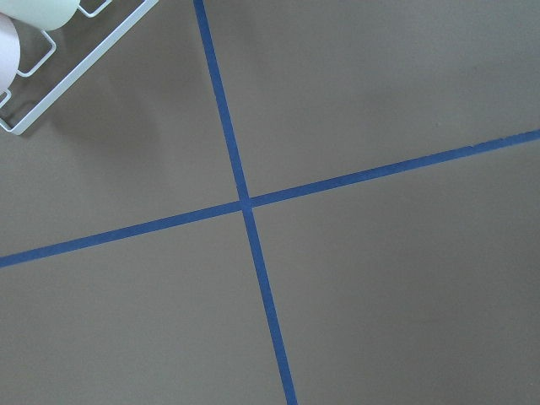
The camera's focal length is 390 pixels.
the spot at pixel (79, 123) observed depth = 0.391m
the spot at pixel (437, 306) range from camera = 0.385m
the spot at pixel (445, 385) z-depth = 0.382m
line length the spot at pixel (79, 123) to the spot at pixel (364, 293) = 0.328m
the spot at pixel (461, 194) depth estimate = 0.390m
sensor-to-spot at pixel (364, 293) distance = 0.385m
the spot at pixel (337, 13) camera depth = 0.399m
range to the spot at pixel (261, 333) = 0.383m
